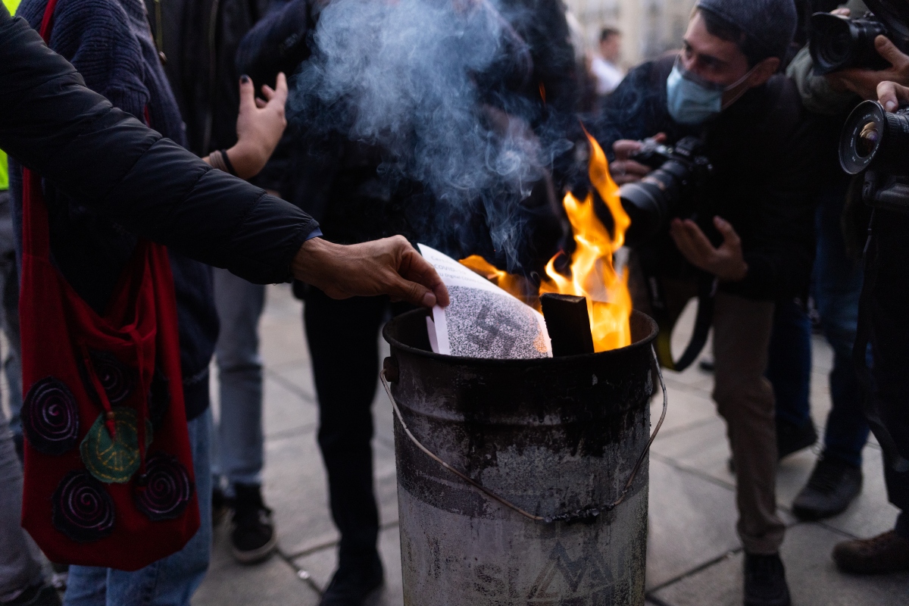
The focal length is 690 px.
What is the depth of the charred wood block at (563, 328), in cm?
165.6
